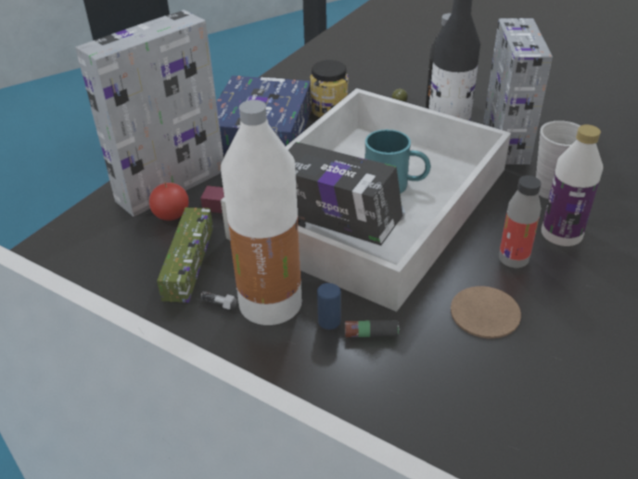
Input: Roughly how far is the bottle located at <521, 223> from the spot at <301, 248> in the actual scene? Reply in plain English.
Output: About 31.1 centimetres, straight-line.
Input: Which is closer to where the photo was taken from, the jar located at <327, 85> or the battery located at <372, 329>? Reply in plain English.
Output: Pretty sure it's the battery.
Input: Estimate how far from the lens the box located at <154, 107> is. Reply in plain English.
Output: Its depth is about 106.8 centimetres.
Input: Please report the distance between the lens and the spot at <91, 178>. Reply in plain English.
Output: Estimated at 274.5 centimetres.
Input: Tell me how far it is between the spot at <420, 28> and the jar located at <327, 85>. Reply in plain English.
Output: It comes to 48.4 centimetres.
Input: Which one is less deep in the scene, the spot at <420, 28> or the bottle located at <521, 223>? Reply in plain English.
Output: Going with the bottle located at <521, 223>.
